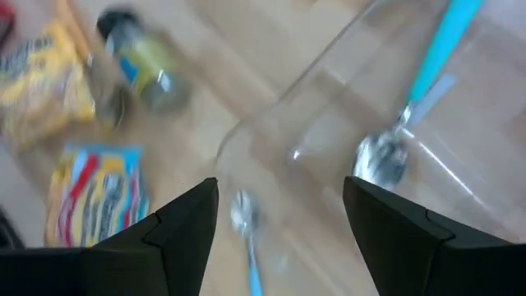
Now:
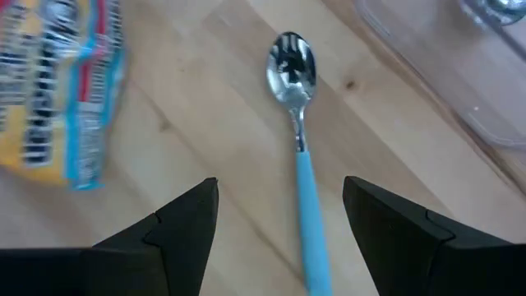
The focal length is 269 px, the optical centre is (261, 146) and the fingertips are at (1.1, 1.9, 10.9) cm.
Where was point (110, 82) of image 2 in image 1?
[140, 215]
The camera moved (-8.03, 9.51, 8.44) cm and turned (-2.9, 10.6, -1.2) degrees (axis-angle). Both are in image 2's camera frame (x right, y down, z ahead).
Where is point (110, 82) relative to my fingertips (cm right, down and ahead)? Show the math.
In image 1: (140, 215)
Lens distortion: small
With the camera's turn undone = (140, 215) rotated by (2.9, -10.6, 1.2) degrees = (74, 204)
Parallax in y = 204 - 82 = 122 px
Pixels from centre = 204 - 146 = 58 px
Depth = (focal length * move down - pixels from centre * move ahead) / parallax = (269 * 9.51 - 58 * 8.44) / 122 = (2558.19 - 489.52) / 122 = 2068.67 / 122 = 17.0 cm
Right of the camera = (x - centre x) * depth / focal length = (110 - 261) * 17.0 / 269 = -9.5 cm
Down from the camera = (y - centre y) * depth / focal length = (82 - 146) * 17.0 / 269 = -4.0 cm
From the fingertips = (right, down, depth) - fingertips = (-9.5, -4.0, 17.0) - (1.1, 1.9, 10.9) = (-10.6, -5.9, 6.1) cm
Between the fingers? no
